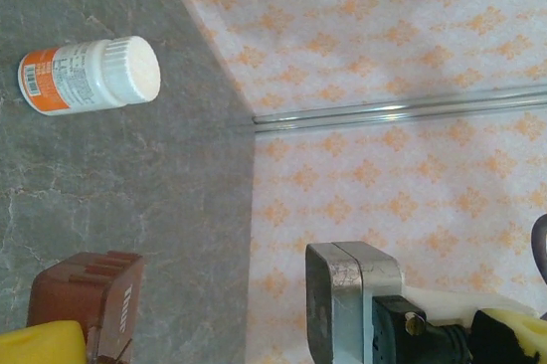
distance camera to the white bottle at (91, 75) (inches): 9.4
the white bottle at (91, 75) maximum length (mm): 90
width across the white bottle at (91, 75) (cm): 4.3
